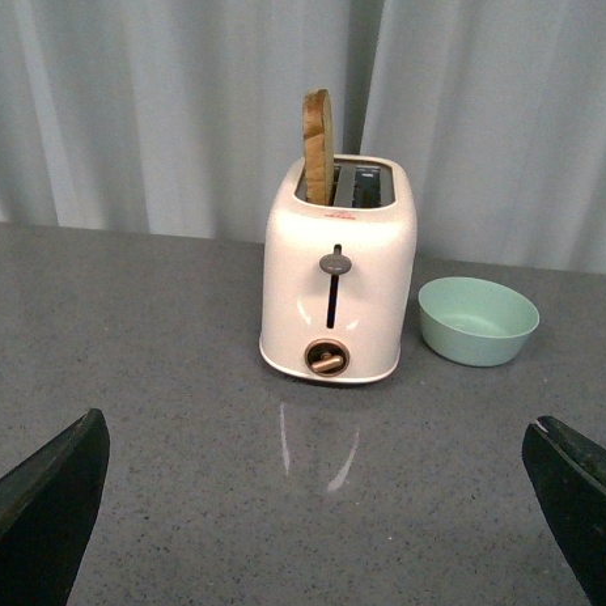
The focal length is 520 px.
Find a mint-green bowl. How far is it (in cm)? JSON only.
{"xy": [477, 321], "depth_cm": 58.5}
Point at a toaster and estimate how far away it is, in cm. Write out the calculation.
Pixel: (339, 258)
Opposite edges: (265, 263), (410, 273)
Size in the image = sqrt((410 - 265)^2 + (273 - 263)^2) = 145 px
Actual size: about 11.9 cm
Depth = focal length * actual size / size in the image = 520 * 11.9 / 145 = 42.7 cm
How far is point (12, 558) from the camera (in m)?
0.07
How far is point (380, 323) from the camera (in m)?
0.44
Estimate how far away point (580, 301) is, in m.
0.64
